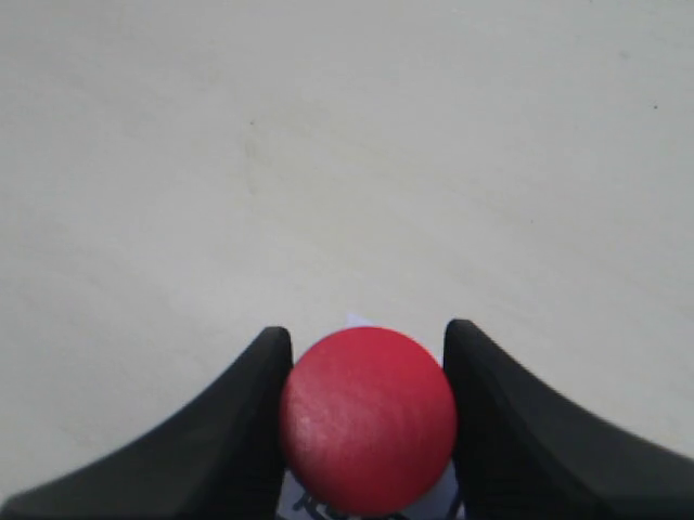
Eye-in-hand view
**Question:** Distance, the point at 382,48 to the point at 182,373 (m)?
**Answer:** 0.164 m

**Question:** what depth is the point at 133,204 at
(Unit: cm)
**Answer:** 22.2 cm

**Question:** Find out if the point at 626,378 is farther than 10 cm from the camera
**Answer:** Yes

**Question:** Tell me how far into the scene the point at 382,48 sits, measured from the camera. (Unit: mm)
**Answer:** 246 mm

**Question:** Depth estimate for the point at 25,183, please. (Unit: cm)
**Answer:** 23.2 cm

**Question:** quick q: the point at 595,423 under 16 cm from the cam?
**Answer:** Yes

